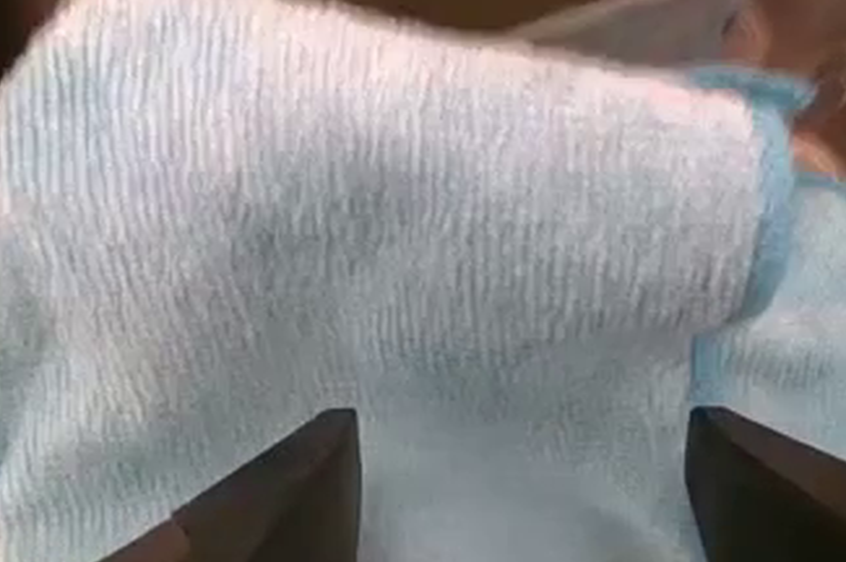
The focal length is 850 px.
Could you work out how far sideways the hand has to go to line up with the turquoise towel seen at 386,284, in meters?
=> left 0.017 m
